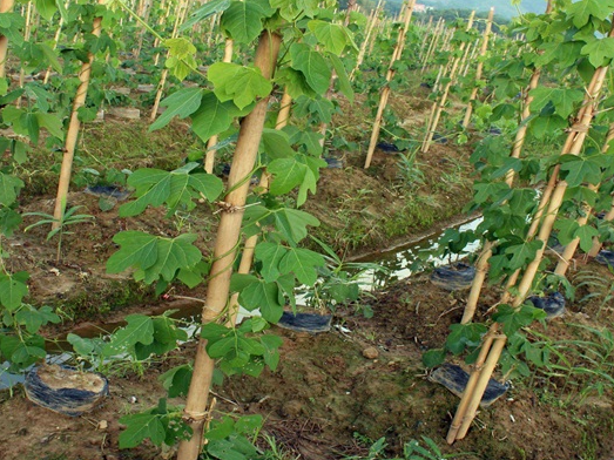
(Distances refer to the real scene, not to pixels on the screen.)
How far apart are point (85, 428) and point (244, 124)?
218cm

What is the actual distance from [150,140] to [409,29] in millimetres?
4063

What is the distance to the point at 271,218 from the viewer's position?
2.18 metres

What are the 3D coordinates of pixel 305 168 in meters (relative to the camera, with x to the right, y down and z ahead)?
(0.00, -0.19, 1.89)

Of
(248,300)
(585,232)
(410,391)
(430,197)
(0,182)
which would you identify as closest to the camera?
(248,300)

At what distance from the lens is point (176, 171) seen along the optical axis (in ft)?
6.22

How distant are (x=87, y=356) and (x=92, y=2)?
9.45 feet

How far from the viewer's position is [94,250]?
18.4 ft

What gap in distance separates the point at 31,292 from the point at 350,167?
15.3 feet

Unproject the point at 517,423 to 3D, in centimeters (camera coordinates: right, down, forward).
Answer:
(139, 127, 410)

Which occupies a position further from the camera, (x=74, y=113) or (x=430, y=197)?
(x=430, y=197)

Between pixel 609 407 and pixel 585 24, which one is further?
pixel 609 407

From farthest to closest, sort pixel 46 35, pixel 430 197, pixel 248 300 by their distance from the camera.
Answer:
pixel 46 35
pixel 430 197
pixel 248 300

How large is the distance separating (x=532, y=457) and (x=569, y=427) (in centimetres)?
52

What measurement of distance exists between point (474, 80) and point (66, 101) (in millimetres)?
6065

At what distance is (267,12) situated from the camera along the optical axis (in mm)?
1775

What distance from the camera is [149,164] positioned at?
286 inches

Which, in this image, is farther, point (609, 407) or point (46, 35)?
point (46, 35)

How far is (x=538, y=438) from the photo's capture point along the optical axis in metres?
4.02

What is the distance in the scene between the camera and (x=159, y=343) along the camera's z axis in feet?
6.90

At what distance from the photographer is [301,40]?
1.94 meters

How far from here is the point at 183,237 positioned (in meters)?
1.95

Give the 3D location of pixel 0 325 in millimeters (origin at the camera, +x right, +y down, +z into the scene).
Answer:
(-1794, 560, 3618)
